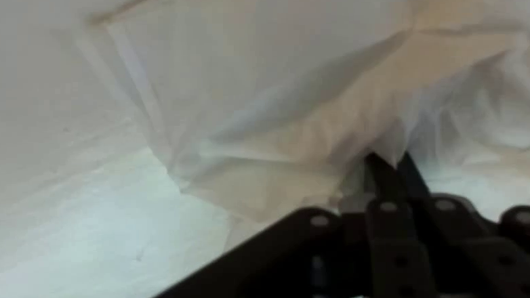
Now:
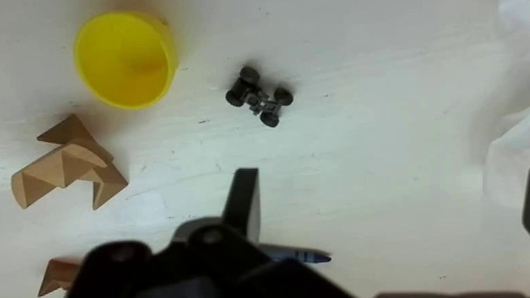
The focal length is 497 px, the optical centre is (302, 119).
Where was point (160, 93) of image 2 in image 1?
out of view
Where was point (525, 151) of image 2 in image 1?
hidden
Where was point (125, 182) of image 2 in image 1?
out of view
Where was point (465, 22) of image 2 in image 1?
[100, 130]
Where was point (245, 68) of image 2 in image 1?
out of view
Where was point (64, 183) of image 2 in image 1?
out of view
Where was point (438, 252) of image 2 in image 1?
out of view
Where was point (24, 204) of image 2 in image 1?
out of view
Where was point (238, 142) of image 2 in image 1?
out of view
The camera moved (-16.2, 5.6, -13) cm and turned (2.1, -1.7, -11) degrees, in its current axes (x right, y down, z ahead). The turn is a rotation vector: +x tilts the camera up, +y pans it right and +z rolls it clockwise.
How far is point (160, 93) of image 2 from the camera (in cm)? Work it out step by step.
Same point in image 1: out of view, so can't triangulate
Depth by eye ≈ 30.0 cm
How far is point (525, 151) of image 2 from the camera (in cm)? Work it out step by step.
Same point in image 1: hidden, so can't triangulate
Depth by eye ≈ 33.1 cm
